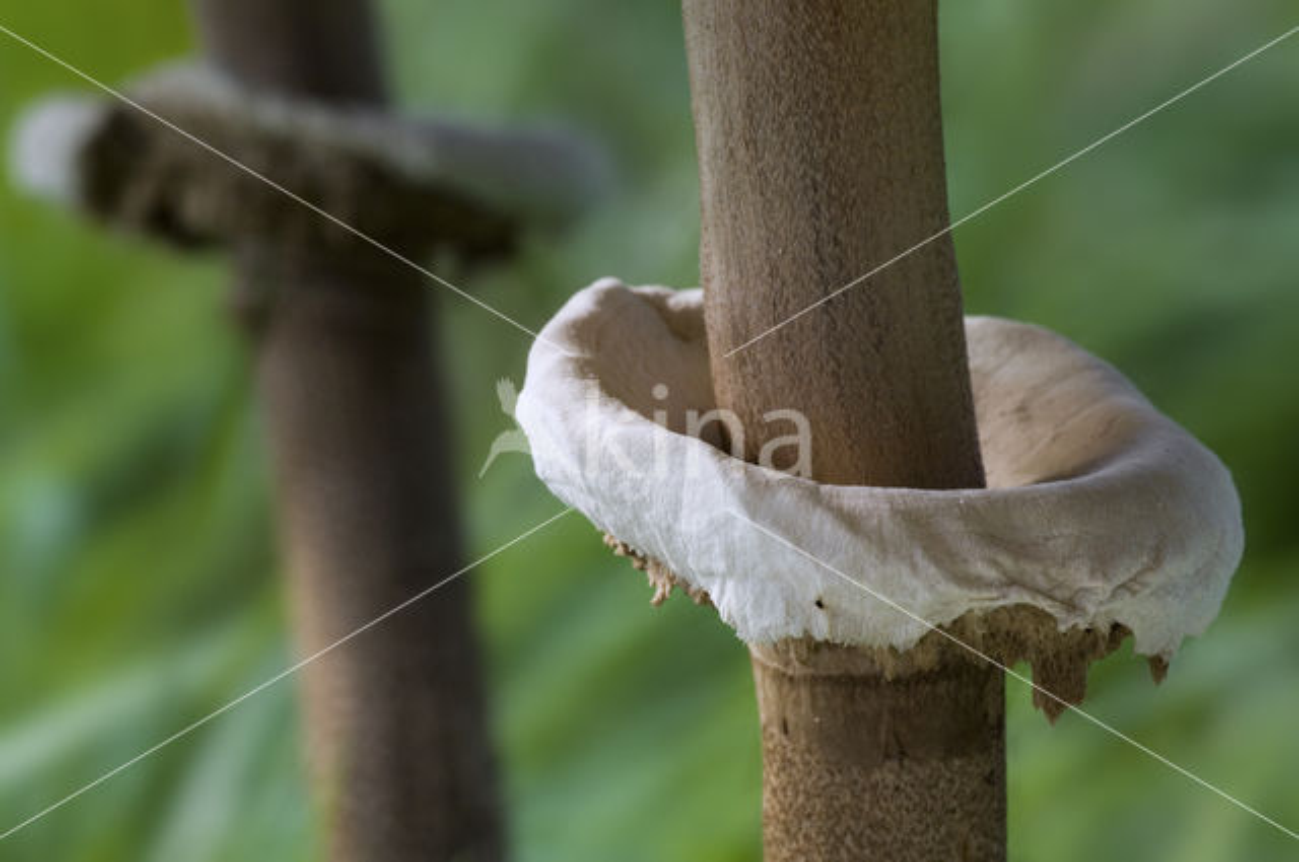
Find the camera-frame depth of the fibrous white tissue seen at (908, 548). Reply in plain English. The fibrous white tissue seen at (908, 548) appears at a camera distance of 0.128 meters.
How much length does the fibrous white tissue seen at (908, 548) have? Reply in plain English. In the real world, the longest dimension of the fibrous white tissue seen at (908, 548) is about 0.036 meters.
